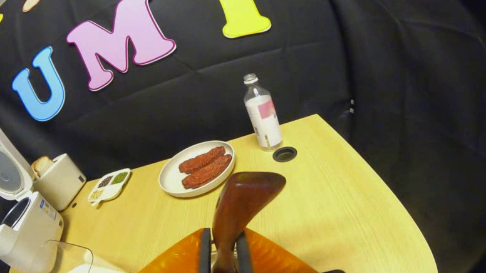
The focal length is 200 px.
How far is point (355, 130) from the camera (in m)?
0.69
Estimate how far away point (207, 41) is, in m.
0.55
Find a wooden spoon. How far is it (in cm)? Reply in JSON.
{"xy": [253, 188], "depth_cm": 10.0}
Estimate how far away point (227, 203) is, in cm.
10.5
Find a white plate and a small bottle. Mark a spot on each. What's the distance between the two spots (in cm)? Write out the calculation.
White plate: pixel (170, 180), depth ≈ 48.5 cm
Small bottle: pixel (258, 103), depth ≈ 39.6 cm
Offset in the image plane ≈ 28.3 cm
Depth offset = 48.5 − 39.6 = 8.9 cm
Distance = √(offset in the image plane² + depth offset²) = √(28.3² + 8.9²) = 29.7 cm
